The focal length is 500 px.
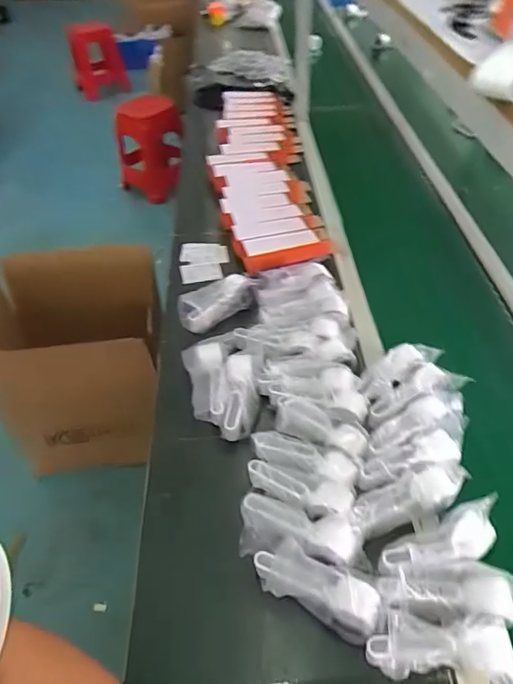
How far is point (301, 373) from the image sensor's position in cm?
89.4

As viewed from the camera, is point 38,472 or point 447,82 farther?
point 38,472

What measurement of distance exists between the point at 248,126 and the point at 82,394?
3.320 feet

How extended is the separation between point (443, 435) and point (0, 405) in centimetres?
117.1

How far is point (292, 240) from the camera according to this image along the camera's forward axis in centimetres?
119.5

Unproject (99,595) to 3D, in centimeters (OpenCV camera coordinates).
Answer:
(-44.0, 71.1, 140.2)

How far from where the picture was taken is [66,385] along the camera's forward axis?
4.517 ft

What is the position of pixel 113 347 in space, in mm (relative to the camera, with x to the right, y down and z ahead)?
(-368, 14, 1279)

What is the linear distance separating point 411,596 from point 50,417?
3.782 ft

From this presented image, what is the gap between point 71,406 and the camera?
1.45 metres

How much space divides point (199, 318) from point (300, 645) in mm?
612

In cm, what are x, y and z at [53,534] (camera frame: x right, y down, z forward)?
(-60.2, 57.0, 148.0)

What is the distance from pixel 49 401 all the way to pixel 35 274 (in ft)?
1.72

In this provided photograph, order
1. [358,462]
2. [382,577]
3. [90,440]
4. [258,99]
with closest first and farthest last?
[382,577] < [358,462] < [90,440] < [258,99]

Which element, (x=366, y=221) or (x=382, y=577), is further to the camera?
(x=366, y=221)

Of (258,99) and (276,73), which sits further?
(276,73)

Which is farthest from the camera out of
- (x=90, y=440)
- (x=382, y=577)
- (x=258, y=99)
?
(x=258, y=99)

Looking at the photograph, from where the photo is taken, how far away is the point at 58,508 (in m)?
1.53

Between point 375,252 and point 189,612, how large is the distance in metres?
1.32

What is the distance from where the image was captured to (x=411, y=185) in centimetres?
156.1

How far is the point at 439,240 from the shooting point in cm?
159.5

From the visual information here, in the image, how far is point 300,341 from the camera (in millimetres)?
967

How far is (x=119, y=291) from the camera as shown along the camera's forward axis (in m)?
1.72
